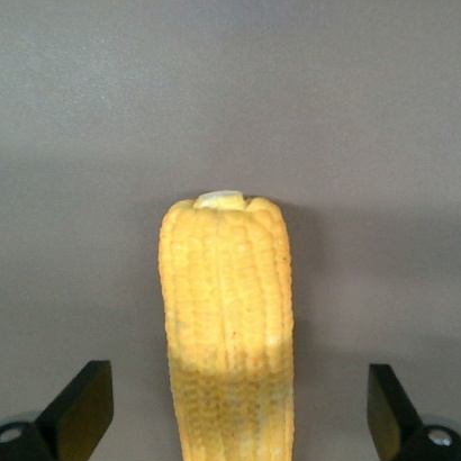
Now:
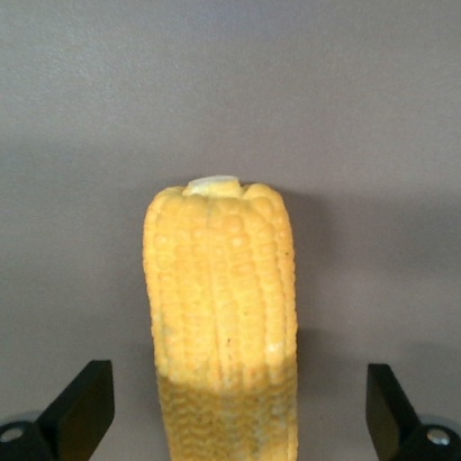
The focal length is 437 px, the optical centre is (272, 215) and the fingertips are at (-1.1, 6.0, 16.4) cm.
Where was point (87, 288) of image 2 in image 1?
[104, 290]
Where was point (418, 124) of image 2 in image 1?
[400, 145]
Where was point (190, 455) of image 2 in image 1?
[199, 436]
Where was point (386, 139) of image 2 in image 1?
[372, 158]
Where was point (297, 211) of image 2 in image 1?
[293, 222]
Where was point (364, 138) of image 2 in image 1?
[353, 157]
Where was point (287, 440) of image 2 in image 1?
[284, 424]
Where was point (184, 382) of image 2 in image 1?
[194, 370]
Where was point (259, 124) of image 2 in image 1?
[260, 144]
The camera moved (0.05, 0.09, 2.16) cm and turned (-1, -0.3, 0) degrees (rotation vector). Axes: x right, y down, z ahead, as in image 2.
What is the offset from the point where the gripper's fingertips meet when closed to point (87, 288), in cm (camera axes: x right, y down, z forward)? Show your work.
Match in image 1: (104, 290)
Lens distortion: small
Without the rotation = (104, 290) rotated by (1, 0.3, 0) degrees = (107, 282)
Disparity in x = 107 - 87 = 20 px
Pixels from centre = 107 - 272 = -165 px
Depth = (focal length · move right - pixels from centre · move ahead) / disparity = (437 · 0.05 - (-165) · 2.16) / 20 = (21.85 - (-356.4)) / 20 = 378.25 / 20 = 18.9 cm
Right of the camera = (x - centre x) · depth / focal length = (87 - 272) · 18.9 / 437 = -8.0 cm
Down from the camera = (y - centre y) · depth / focal length = (288 - 215) · 18.9 / 437 = 3.2 cm
From the fingertips = (right, down, depth) - fingertips = (-8.0, 3.2, 18.9) - (-1.1, 6.0, 16.4) = (-6.9, -2.8, 2.5) cm
If I closed now, would that point be between the fingertips? no
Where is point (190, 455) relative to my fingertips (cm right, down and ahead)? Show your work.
Match in image 1: (199, 436)
Lens distortion: small
Without the rotation = (199, 436) rotated by (1, 0.3, 0) degrees = (202, 426)
Disparity in y = 426 - 455 = -29 px
Pixels from centre = 426 - 215 = 211 px
Depth = (focal length · move down - pixels from centre · move ahead) / disparity = (437 · 0.09 - 211 · 2.16) / (-29) = (39.33 - 455.76) / (-29) = -416.43 / (-29) = 14.4 cm
Right of the camera = (x - centre x) · depth / focal length = (190 - 272) · 14.4 / 437 = -2.7 cm
Down from the camera = (y - centre y) · depth / focal length = (455 - 215) · 14.4 / 437 = 7.9 cm
From the fingertips = (right, down, depth) - fingertips = (-2.7, 7.9, 14.4) - (-1.1, 6.0, 16.4) = (-1.6, 1.9, -2.0) cm
If I closed now, would that point be between the fingertips? maybe
